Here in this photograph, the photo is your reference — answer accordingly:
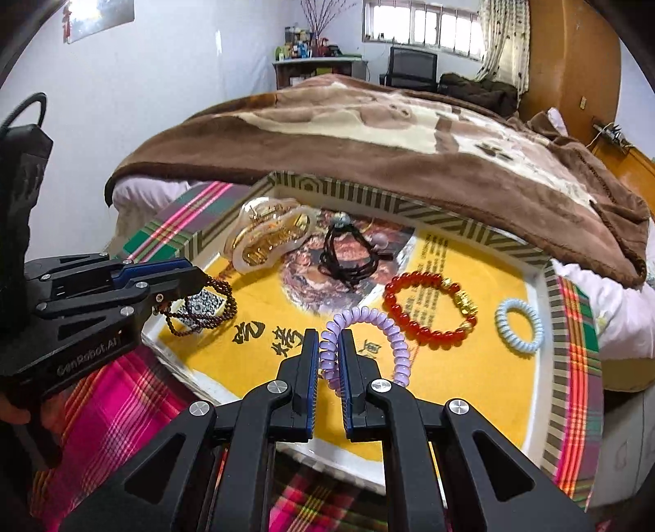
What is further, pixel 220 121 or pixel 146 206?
pixel 220 121

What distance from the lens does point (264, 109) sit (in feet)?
2.15

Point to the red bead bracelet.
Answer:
[425, 310]

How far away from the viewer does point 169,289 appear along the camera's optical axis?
4.89 inches

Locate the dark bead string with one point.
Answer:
(205, 302)

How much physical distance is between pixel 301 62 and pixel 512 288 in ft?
7.83

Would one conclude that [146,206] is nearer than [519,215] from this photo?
No

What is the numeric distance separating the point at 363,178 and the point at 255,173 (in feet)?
0.62

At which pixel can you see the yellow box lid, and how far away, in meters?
(470, 368), 0.152 meters

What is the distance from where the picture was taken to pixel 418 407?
0.207 ft

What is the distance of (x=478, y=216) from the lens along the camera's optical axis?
34.4 centimetres

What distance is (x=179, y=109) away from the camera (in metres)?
1.07

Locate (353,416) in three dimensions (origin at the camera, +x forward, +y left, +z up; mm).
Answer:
(66, -8, -42)

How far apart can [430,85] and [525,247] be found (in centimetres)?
225.2

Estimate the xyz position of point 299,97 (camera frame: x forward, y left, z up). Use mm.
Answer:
(694, 87, 599)

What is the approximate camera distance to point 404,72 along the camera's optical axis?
160.8cm

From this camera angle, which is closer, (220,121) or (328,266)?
(328,266)

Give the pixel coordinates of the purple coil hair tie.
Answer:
[371, 318]

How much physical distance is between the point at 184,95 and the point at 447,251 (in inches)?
65.22

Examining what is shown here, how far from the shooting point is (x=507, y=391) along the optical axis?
0.14m

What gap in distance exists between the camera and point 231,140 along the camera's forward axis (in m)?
0.51
